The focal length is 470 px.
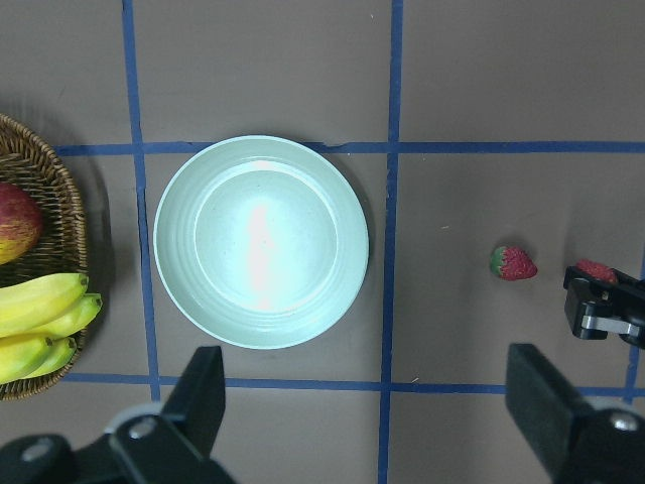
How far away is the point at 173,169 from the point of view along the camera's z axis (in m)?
0.441

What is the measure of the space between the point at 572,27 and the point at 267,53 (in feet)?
0.862

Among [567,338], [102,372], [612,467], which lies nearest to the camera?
[612,467]

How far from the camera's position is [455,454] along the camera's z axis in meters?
0.480

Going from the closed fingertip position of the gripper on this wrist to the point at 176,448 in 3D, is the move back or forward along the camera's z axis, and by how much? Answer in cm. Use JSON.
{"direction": "back", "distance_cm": 6.6}

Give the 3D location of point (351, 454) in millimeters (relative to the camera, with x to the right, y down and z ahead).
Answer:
(21, 221, 487)

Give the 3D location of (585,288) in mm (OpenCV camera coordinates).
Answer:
(194, 37, 359)

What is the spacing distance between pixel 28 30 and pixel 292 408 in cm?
43.5

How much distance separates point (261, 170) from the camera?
0.429m

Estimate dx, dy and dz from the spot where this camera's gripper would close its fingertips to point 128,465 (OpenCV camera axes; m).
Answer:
(-0.049, 0.003, -0.071)

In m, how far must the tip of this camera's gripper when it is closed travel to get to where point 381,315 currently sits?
0.301

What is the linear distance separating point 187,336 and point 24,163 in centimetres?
22.2

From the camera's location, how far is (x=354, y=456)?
0.488 m

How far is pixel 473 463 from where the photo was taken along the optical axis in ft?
1.577

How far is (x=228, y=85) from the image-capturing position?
42.4 cm

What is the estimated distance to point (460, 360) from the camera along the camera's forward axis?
461 millimetres

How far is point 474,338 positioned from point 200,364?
0.374 metres

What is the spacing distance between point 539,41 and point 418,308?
25.8 cm

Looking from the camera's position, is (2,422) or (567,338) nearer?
(567,338)

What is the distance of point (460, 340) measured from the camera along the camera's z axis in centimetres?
45.7

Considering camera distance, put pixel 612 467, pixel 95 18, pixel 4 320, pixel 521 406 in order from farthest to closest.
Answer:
pixel 95 18 > pixel 4 320 > pixel 521 406 > pixel 612 467

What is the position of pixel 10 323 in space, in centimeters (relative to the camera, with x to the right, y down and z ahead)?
(-26.0, 6.7, 38.2)

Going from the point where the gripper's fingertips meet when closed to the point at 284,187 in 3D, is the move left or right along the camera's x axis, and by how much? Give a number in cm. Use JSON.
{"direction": "left", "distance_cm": 5.3}

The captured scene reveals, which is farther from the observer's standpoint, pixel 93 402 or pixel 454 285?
pixel 93 402

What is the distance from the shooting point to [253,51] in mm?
417

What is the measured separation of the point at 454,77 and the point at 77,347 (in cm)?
42.1
